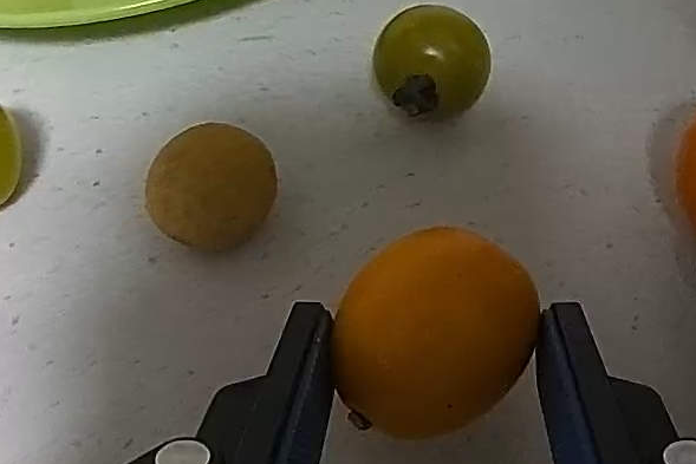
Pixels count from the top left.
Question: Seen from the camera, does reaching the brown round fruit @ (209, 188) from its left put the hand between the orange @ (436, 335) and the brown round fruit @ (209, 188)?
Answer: no

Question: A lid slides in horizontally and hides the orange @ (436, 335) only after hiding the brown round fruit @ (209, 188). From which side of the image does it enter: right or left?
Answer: left

